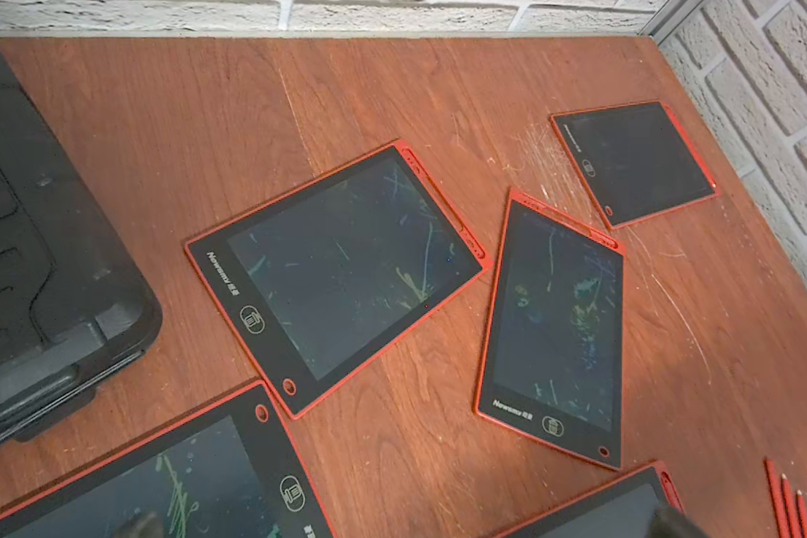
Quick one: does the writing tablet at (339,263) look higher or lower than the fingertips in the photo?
Higher
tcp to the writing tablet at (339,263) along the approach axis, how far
About 0.286 m
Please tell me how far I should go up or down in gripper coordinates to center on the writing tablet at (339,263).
Down: 0.105 m
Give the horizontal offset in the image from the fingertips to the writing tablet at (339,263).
Left: 0.057 m
